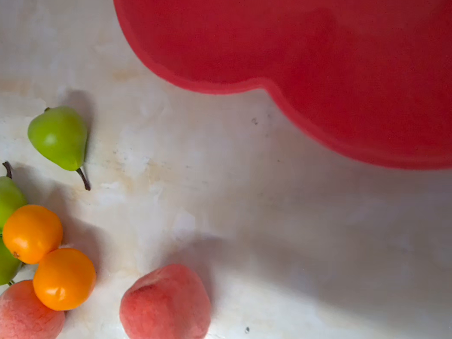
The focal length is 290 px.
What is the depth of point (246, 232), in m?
0.15
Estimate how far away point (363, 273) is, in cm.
13.0
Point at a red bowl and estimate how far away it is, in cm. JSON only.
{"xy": [425, 24], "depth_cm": 11.7}
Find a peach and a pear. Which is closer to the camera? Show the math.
Peach: at (165, 305), depth ≈ 12.4 cm
Pear: at (1, 198), depth ≈ 17.8 cm
Comparison: 12.4 < 17.8
Answer: peach
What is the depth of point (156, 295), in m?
0.13
